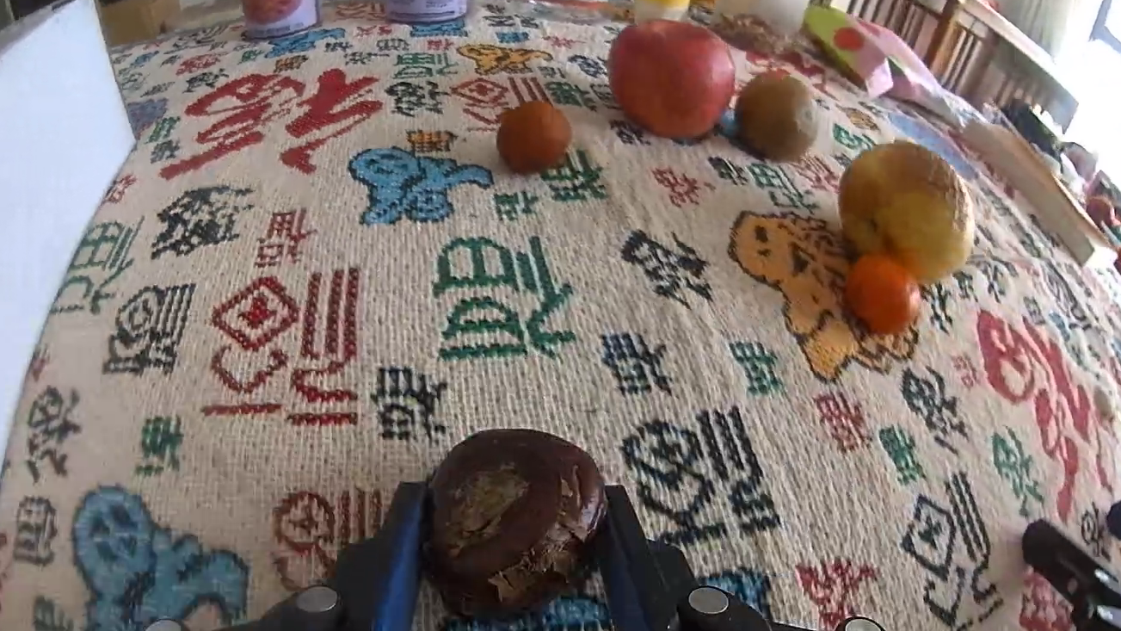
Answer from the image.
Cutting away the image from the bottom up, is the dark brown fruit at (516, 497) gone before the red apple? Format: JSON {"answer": "yes"}
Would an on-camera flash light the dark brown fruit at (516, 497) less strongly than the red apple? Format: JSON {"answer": "no"}
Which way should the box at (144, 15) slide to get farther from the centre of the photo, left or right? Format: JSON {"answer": "left"}
